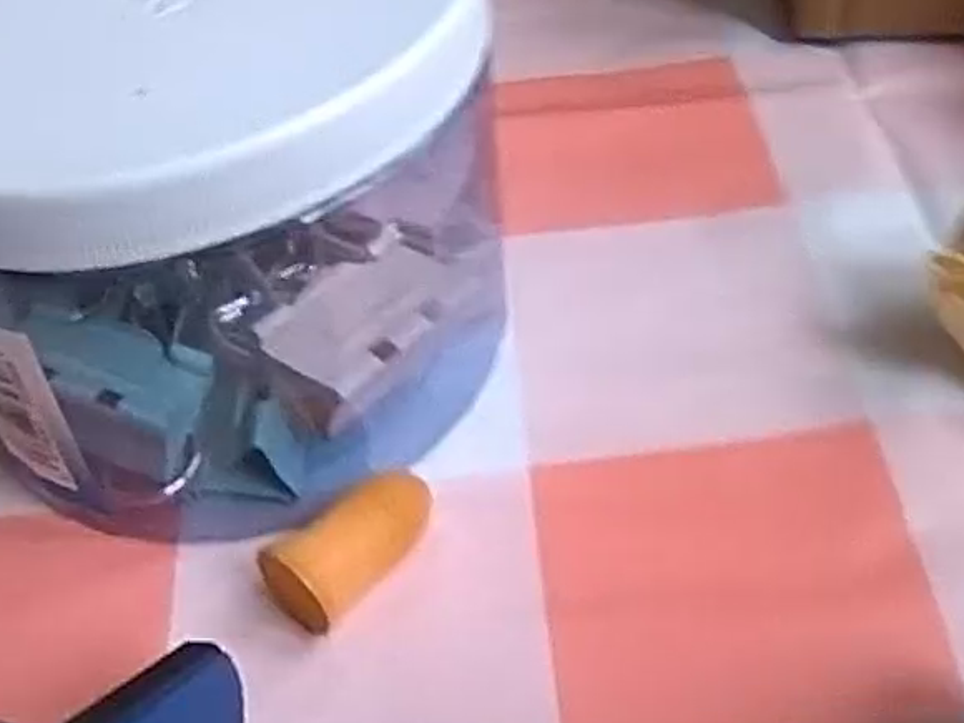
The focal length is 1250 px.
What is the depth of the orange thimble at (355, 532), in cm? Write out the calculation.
Actual size ≈ 2.9 cm
Edge pixels: (277, 608), (415, 476)
Size in pixels = √((415 - 277)² + (608 - 476)²) = 191 px
Distance from the camera = focal length × actual size / size in pixels = 1250 × 2.9 / 191 = 19.0 cm
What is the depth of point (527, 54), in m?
0.29
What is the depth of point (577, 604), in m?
0.18
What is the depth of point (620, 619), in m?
0.18
